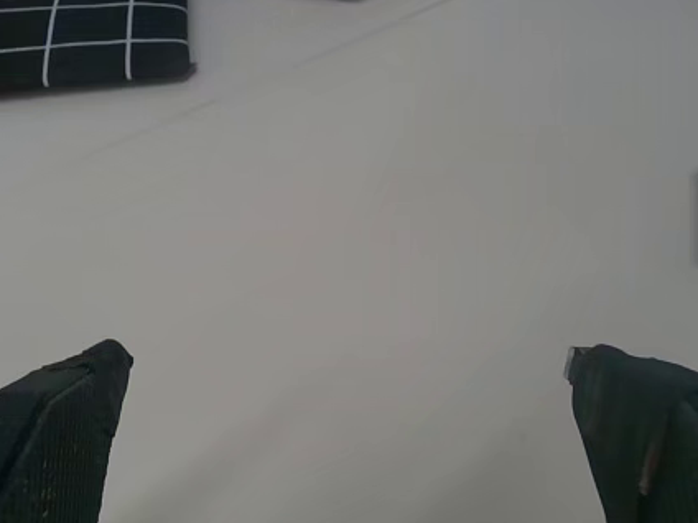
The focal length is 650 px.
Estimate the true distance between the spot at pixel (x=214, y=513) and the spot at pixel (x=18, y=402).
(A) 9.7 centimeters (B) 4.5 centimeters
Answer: (A)
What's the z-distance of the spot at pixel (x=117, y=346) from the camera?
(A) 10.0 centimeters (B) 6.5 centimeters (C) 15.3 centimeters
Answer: (A)
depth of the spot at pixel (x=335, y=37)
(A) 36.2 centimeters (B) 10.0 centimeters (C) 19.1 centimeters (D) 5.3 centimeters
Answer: (A)
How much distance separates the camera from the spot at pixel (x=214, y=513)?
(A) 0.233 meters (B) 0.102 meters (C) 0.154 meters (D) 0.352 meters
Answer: (C)
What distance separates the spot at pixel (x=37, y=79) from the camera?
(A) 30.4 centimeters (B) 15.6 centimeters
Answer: (A)
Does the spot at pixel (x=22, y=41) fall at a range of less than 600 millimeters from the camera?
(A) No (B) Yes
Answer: (B)
